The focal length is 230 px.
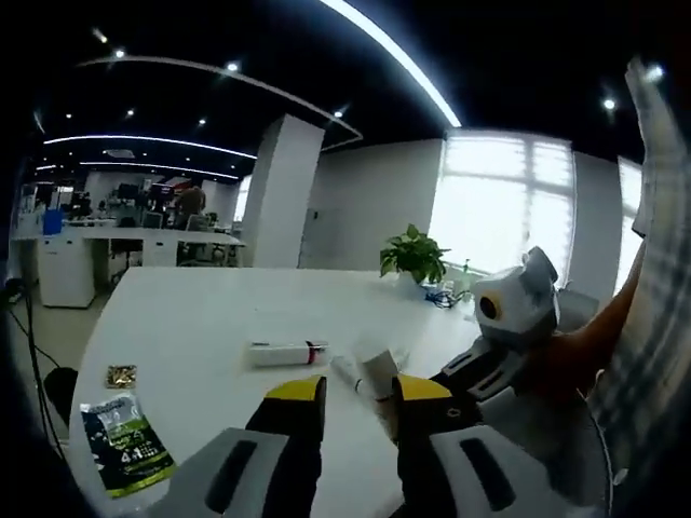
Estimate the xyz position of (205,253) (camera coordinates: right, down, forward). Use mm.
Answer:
(-2981, -382, 3796)

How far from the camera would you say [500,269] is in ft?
6.765

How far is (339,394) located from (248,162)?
5741 mm

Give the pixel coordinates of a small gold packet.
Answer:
(121, 376)

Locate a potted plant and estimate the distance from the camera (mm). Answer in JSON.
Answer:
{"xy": [414, 257], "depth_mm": 1149}

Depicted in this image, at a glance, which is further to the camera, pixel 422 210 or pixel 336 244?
pixel 336 244

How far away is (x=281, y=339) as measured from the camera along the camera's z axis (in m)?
0.482

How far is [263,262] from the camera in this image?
2.790 metres

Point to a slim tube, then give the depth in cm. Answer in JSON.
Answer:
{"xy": [346, 370], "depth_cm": 38.6}

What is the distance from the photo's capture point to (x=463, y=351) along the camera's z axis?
57.9cm

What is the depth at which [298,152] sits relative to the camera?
2678mm

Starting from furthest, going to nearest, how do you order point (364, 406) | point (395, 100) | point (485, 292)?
point (395, 100) → point (364, 406) → point (485, 292)

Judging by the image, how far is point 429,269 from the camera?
1153 mm

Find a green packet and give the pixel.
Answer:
[124,442]

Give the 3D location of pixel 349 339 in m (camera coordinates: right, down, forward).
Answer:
(-0.017, 0.169, 0.559)

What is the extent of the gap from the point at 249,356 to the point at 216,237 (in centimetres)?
270.1

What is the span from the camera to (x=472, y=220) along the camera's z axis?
7.442 ft

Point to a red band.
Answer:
(312,353)

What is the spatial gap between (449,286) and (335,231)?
98.36 inches

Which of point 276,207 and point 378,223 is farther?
point 378,223

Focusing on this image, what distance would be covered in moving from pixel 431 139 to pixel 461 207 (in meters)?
1.053

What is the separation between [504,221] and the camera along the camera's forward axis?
6.649ft
